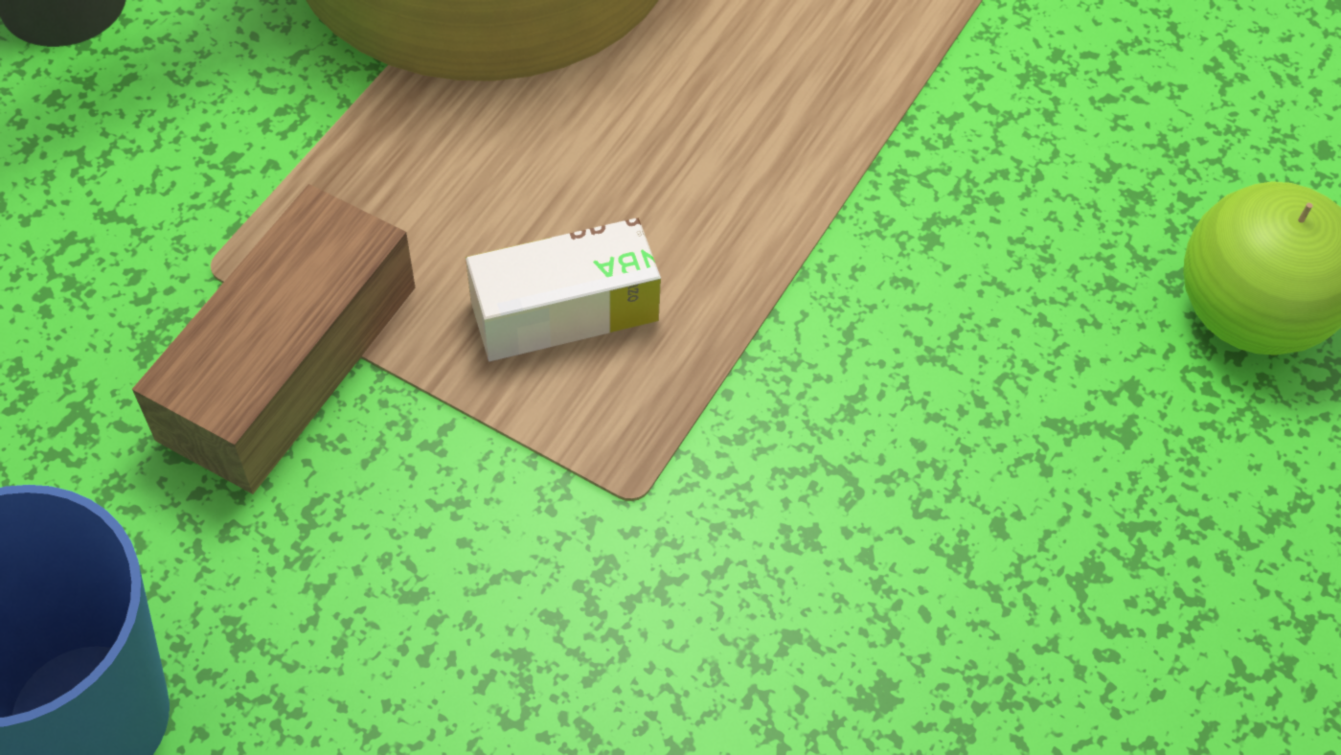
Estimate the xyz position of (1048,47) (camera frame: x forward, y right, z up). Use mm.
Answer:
(839, 183, 160)

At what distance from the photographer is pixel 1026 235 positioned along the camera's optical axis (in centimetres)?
77.9

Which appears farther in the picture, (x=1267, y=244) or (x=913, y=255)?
(x=913, y=255)

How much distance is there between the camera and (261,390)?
0.673 metres

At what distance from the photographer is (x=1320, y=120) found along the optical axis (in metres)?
0.820

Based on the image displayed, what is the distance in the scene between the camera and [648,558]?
0.688 m

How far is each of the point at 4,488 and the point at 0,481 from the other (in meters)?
0.127

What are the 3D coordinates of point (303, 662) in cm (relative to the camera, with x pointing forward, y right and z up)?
(66.1, -14.0, -10.9)

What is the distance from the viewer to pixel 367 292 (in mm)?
707

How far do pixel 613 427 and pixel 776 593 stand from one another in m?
0.098

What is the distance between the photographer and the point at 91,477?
699mm

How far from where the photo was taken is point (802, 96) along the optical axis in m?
0.814

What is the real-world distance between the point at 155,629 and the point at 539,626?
14.7 centimetres

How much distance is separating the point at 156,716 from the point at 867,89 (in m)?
0.426

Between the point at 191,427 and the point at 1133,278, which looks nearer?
the point at 191,427

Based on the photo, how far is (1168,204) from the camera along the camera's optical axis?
2.593 feet
